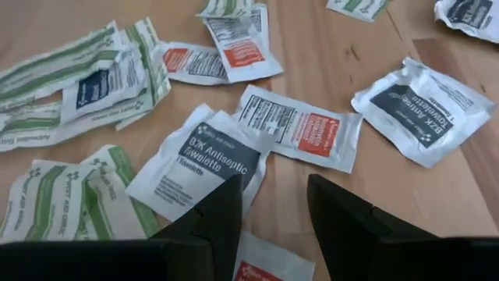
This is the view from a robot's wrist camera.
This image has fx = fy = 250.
[request] If I'm the end effector, what's the offset to the green-white strip packet near [56, 69] from my fingertips?
A. right: 13.2cm, then down: 4.3cm, then forward: 6.2cm B. left: 13.2cm, then down: 4.3cm, then forward: 6.2cm C. left: 13.2cm, then up: 4.3cm, then forward: 6.2cm D. right: 13.2cm, then up: 4.3cm, then forward: 6.2cm
[reply] C
[request] If you want to line up with the green-striped strip near [45, 187], is it a left or a right move?
A. right B. left
[reply] B
[request] How big a vertical shift, in the tool frame, aims the gripper at the green-striped strip near [45, 187]?
[reply] Down: 0.6cm
[request] Looking down the gripper's axis, how far ahead of the tips is the green-striped strip near [45, 187]?
[reply] 0.5cm
